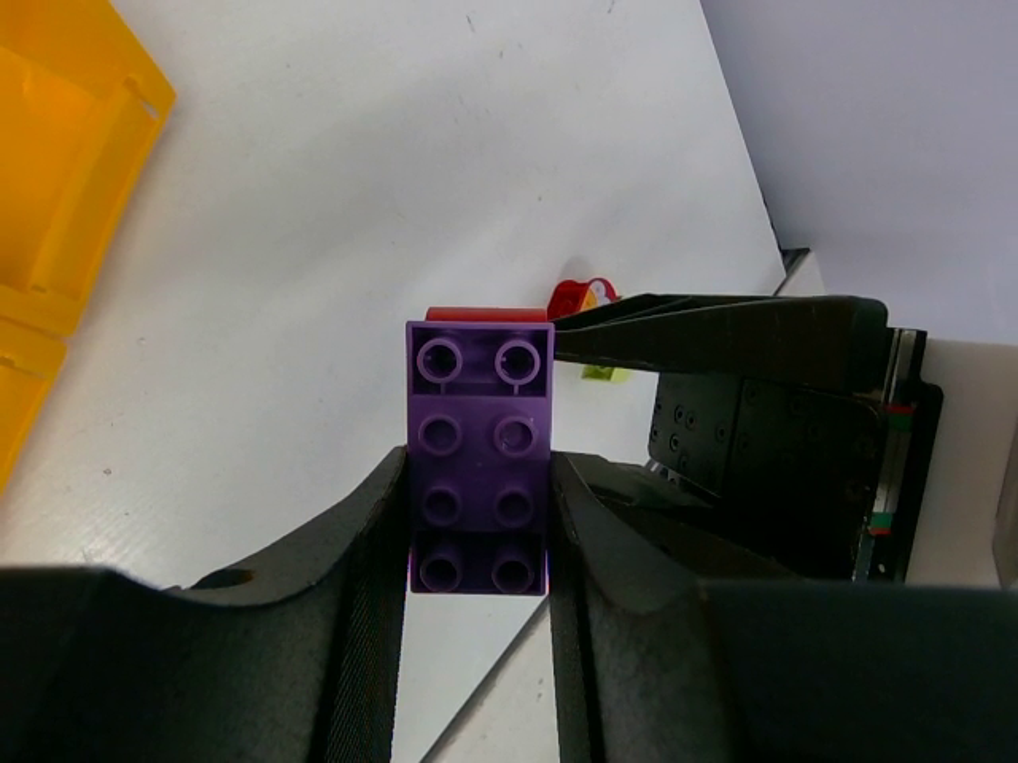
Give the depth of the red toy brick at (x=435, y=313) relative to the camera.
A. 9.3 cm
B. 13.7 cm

B

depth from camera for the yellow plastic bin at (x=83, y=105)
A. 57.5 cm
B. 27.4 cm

B

